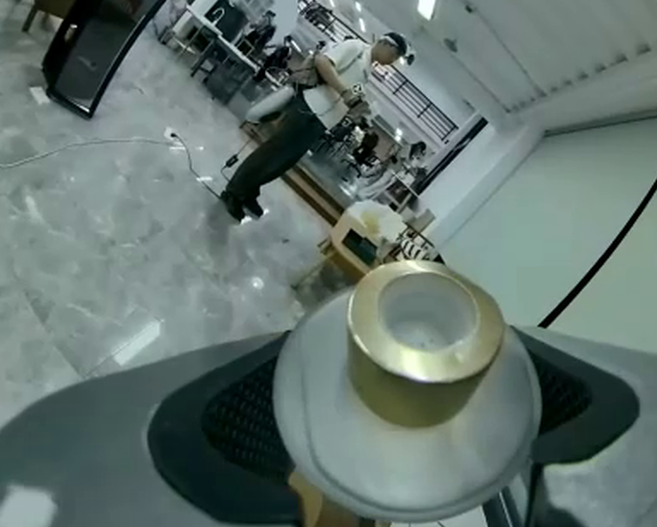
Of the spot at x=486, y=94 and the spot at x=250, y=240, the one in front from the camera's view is the spot at x=250, y=240.
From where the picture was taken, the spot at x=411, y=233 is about 2.29 m away.
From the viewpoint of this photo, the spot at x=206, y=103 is 3.18 m away.
